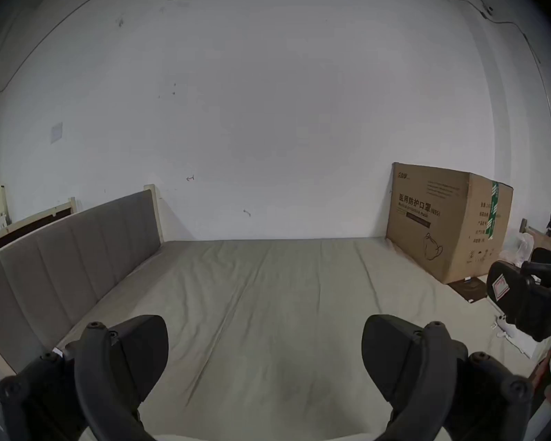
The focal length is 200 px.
Query: Depth reading at the spot at (253, 338), in mm? Answer in JSON.
Result: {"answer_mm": 481}
Query: How far into the scene is the spot at (229, 69), counting from the camera, in mm? Answer in JSON.
Result: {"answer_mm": 897}
Query: What's the distance to the spot at (339, 315) from the camera position, in mm? Answer in JSON.
Result: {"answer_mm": 558}
Query: Can you tell how far the spot at (421, 296) is from the camera, in mm? Answer in JSON.
Result: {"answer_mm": 595}
